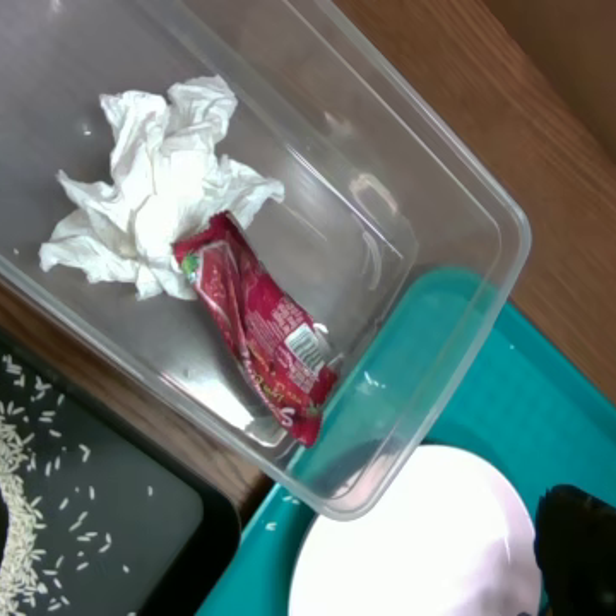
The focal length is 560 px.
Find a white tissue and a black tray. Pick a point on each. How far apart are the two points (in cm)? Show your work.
White tissue: pixel (175, 187), depth ≈ 27.5 cm
Black tray: pixel (171, 527), depth ≈ 31.6 cm
Difference in the image plane ≈ 18.5 cm
Depth difference = 31.6 − 27.5 = 4.1 cm
Total distance = √(difference in the image plane² + depth difference²) = √(18.5² + 4.1²) = 18.9 cm
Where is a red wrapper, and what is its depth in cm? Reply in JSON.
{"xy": [266, 325], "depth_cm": 31.0}
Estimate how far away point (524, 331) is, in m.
0.403
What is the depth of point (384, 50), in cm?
39.4
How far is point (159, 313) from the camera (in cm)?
31.8
